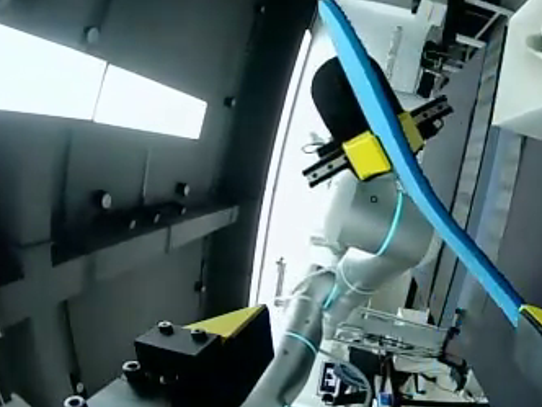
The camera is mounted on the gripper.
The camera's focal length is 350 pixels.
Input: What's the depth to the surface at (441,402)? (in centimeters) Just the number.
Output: 164.6
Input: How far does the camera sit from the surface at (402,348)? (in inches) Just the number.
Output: 79.4
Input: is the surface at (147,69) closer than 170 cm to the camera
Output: no
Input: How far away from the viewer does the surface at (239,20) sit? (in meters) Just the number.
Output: 4.335
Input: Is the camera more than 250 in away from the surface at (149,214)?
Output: no
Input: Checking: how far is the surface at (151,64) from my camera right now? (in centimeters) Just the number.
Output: 306.4
